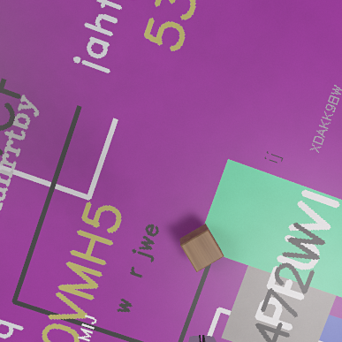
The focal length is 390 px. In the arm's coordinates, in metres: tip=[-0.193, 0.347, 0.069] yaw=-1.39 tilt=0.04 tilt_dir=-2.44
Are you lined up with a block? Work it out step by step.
Block: pixel (200, 247)
Going straight down, the gripper lands at: (189, 264)
Error right in the image ≈ 0.006 m
Error up in the image ≈ 0.016 m
Image right, in the arm's axes = (cos(yaw), sin(yaw)) = (cos(-1.39), sin(-1.39)) = (0.180, -0.984)
Image up, in the arm's axes = (-sin(yaw), cos(yaw)) = (0.984, 0.180)
Move = error right × image right + error up × image up = 0.006 × (0.180, -0.984) + 0.016 × (0.984, 0.180) = (0.017, -0.003) m
Target = tip + move = (-0.193, 0.347) + (0.017, -0.003) = (-0.176, 0.344) m
Distance to move = √(0.017² + (-0.003)²) = 0.017 m
Lined up (within 0.02 m)? 0.017 < 0.02, so yes
